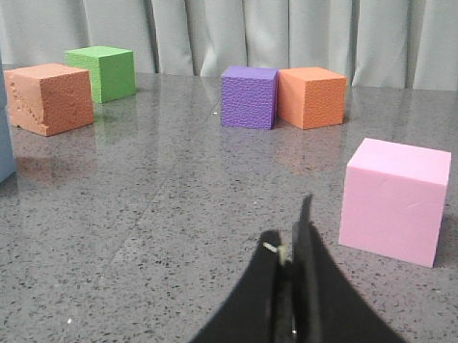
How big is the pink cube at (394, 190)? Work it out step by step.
Physical size ≈ 7.8 cm
Edge pixels: (383, 255), (402, 145)
Size in the image = √((402 − 383)² + (255 − 145)²) = 112 px
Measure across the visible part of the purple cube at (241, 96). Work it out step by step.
Physical size ≈ 6.2 cm
Edge pixels: (222, 96), (276, 98)
Size in the image = √((276 − 222)² + (98 − 96)²) = 54 px
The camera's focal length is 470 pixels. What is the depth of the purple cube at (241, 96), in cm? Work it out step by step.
Distance = focal length × physical size / size in the image = 470 × 6.2 / 54 = 54.0 cm
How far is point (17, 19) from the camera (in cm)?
77.3
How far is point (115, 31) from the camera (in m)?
0.766
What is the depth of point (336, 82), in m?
0.555
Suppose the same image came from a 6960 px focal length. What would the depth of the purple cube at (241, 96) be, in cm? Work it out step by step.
Distance = focal length × physical size / size in the image = 6960 × 6.2 / 54 = 799.1 cm
